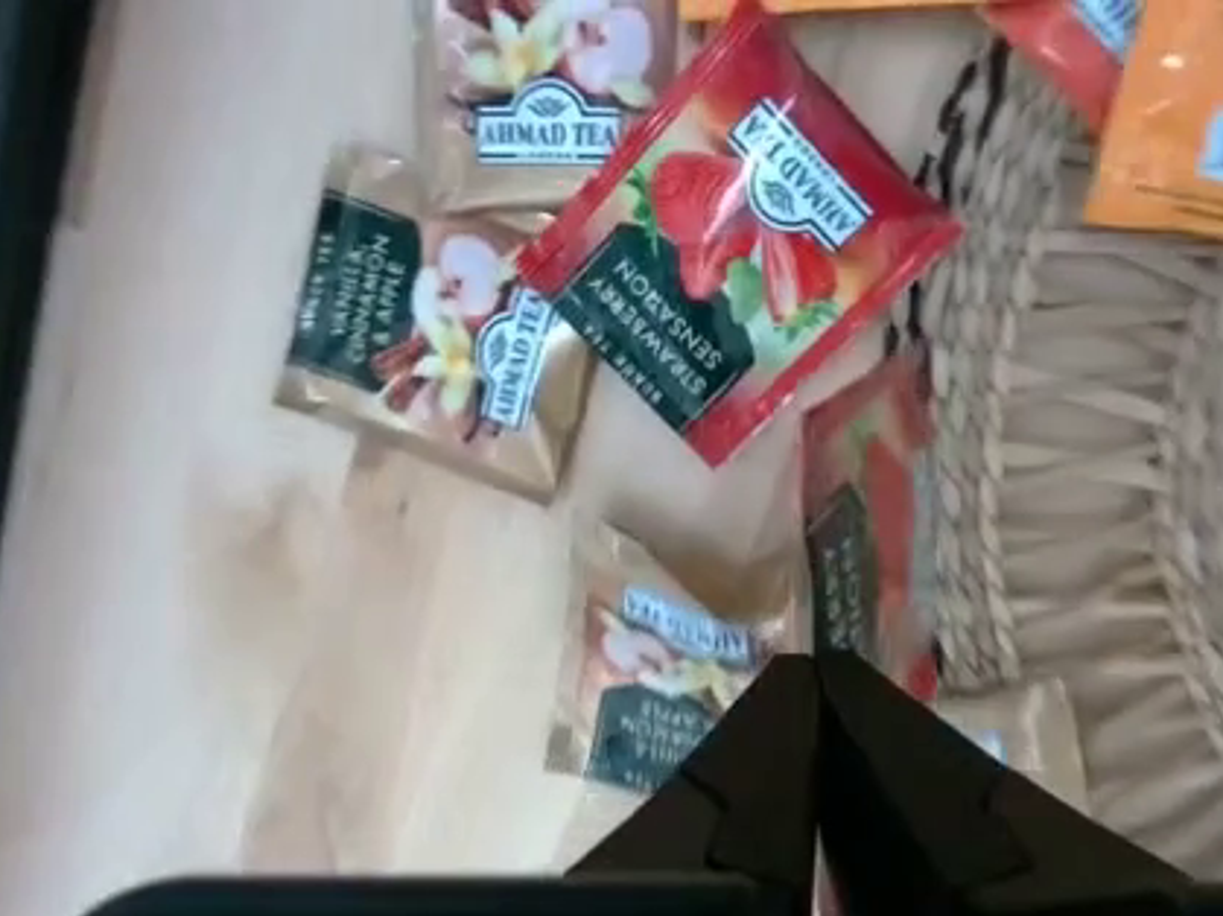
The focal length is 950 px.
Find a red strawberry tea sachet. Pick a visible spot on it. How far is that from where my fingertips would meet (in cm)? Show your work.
Where the fingertips would meet: pixel (820, 699), depth ≈ 11.0 cm
Red strawberry tea sachet: pixel (748, 231), depth ≈ 20.1 cm
Forward = object depth - fingertip depth = 20.1 - 11.0 = 9.1 cm
Right of the fingertips ≈ -0.7 cm
Down from the fingertips ≈ -8.4 cm
Total distance = √(forward² + right² + down²) = √(9.1² + (-0.7)² + (-8.4)²) = 12.4 cm
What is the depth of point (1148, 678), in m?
0.213
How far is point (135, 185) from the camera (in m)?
0.231
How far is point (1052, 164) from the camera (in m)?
0.190
